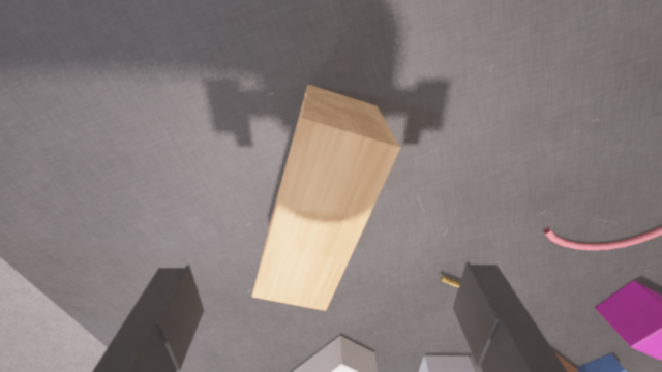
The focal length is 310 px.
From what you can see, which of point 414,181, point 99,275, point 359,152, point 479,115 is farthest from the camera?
point 99,275

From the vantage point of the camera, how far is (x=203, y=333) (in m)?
0.294

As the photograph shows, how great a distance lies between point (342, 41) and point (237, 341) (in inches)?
11.23

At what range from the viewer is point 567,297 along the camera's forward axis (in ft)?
0.924

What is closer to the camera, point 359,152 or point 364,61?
point 359,152

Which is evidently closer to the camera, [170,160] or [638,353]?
[170,160]

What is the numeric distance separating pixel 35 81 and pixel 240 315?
226 mm

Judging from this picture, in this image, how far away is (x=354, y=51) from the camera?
17.3cm

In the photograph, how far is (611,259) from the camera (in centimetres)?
26.0

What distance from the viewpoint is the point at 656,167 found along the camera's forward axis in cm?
21.6

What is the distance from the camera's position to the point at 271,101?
186 millimetres

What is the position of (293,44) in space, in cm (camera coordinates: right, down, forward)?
(-2.1, -7.9, 17.1)

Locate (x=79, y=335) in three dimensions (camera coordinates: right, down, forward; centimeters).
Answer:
(-137.0, 81.3, 166.8)

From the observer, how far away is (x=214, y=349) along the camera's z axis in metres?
0.307

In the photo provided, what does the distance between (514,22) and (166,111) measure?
207mm

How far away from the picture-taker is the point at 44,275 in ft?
0.826

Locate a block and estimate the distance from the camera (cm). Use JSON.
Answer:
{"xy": [324, 197], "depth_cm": 14.4}

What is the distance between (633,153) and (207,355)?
0.399m
